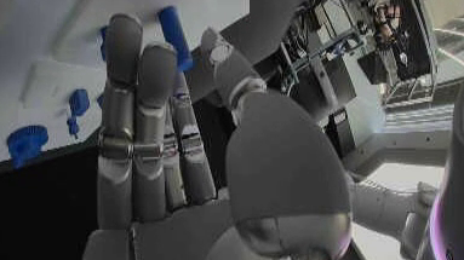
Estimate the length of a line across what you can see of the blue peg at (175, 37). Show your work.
Physical size ≈ 4.7 cm
Endpoints: (165, 7), (186, 70)
Apparent size = √((186 − 165)² + (70 − 7)²) = 66 px
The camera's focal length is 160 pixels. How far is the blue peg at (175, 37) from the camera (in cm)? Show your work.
Depth = focal length × physical size ÷ apparent size = 160 × 4.7 ÷ 66 = 11.4 cm
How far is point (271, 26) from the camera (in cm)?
31.3
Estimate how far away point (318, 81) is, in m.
1.16
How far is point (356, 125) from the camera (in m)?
2.78
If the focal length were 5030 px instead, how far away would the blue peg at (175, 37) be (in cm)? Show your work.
Depth = focal length × physical size ÷ apparent size = 5030 × 4.7 ÷ 66 = 358.2 cm
